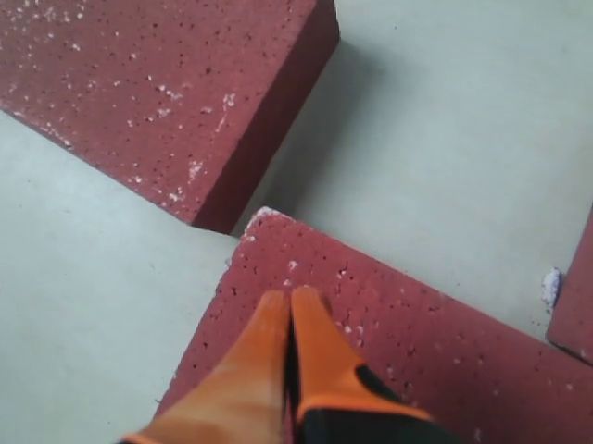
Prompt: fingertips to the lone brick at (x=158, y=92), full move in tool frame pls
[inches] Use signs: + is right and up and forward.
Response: -2.3, 1.9, 4.0

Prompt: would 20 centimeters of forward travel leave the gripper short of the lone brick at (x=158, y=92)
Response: no

